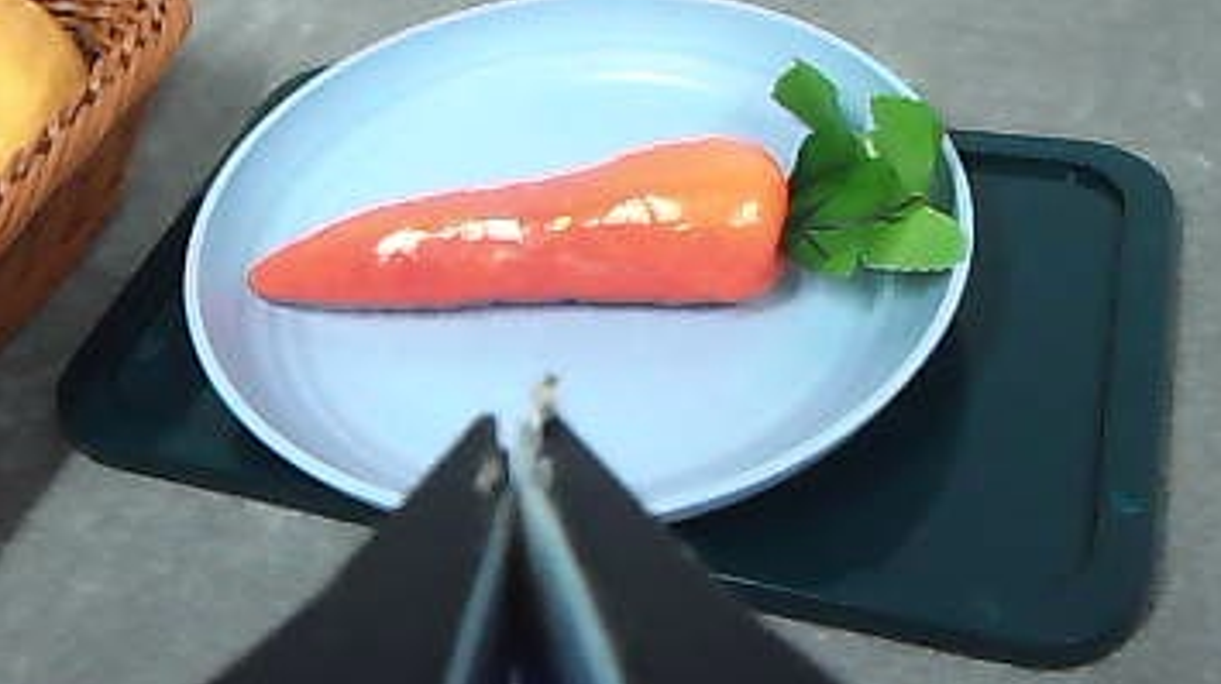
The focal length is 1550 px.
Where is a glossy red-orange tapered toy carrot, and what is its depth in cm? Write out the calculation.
Location: (541, 225)
Edges: (313, 227), (781, 220)
Apparent span = √((781 − 313)² + (227 − 220)²) = 468 px
Real span ≈ 11.9 cm
Distance from the camera = focal length × real span / apparent span = 1550 × 11.9 / 468 = 39.4 cm
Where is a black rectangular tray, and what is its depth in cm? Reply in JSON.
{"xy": [1040, 438], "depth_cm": 35.5}
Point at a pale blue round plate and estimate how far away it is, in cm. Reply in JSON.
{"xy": [424, 372], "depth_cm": 38.8}
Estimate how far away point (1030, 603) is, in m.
0.321
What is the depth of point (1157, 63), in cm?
46.2
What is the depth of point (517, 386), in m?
0.382
